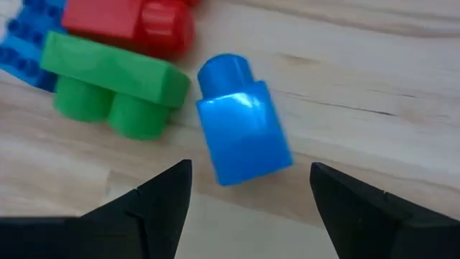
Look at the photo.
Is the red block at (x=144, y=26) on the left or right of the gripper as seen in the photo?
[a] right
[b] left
[b]
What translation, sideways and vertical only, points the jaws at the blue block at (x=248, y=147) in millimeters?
3 millimeters to the left, then 15 millimeters up.
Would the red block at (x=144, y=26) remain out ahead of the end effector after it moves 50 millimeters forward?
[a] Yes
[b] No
[b]
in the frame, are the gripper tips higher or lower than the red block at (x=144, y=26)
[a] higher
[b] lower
[b]
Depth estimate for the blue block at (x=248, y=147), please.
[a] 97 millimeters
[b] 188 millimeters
[a]
